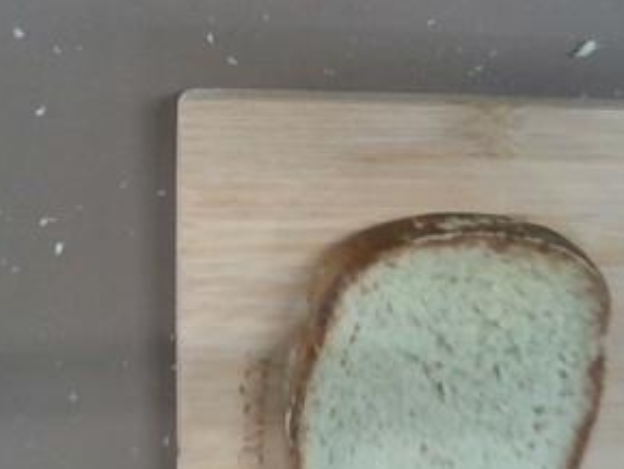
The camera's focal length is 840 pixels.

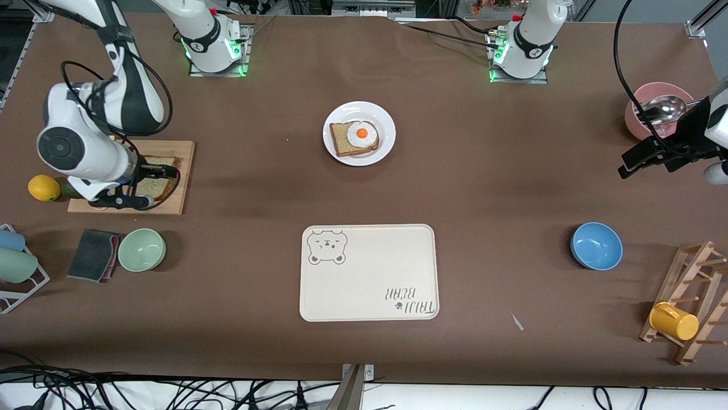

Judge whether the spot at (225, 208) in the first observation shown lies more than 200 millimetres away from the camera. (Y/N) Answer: Y
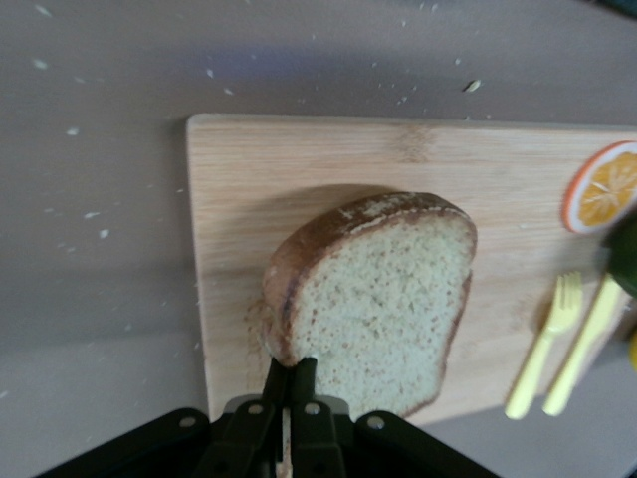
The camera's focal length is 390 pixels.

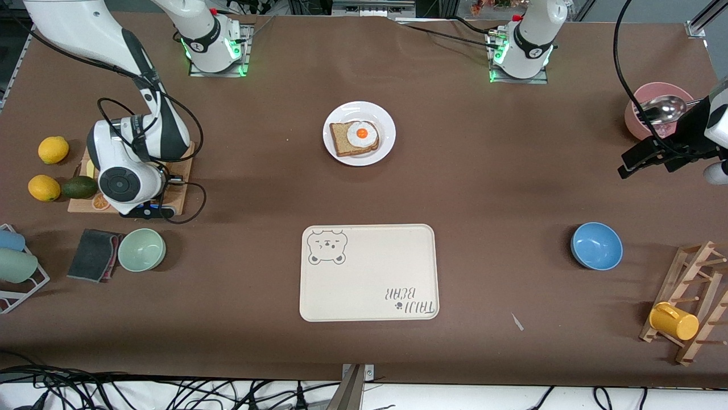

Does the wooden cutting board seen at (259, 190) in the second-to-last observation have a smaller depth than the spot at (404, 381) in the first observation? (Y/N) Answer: Y
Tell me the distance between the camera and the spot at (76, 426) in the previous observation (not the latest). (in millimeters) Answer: Roughly 220 millimetres
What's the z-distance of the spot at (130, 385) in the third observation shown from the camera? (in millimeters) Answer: Roughly 216 millimetres
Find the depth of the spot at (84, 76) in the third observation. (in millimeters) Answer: Roughly 137 millimetres
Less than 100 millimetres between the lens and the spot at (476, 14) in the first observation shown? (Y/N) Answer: N
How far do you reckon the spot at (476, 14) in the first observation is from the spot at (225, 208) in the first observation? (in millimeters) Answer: Roughly 100 millimetres
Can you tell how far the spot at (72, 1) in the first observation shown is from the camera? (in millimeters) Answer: Roughly 246 millimetres
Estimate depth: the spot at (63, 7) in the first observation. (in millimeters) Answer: Roughly 246 millimetres
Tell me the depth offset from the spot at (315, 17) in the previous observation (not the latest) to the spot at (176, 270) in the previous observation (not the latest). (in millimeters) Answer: Roughly 38 millimetres
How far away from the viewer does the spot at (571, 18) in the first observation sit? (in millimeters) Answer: Roughly 273 millimetres
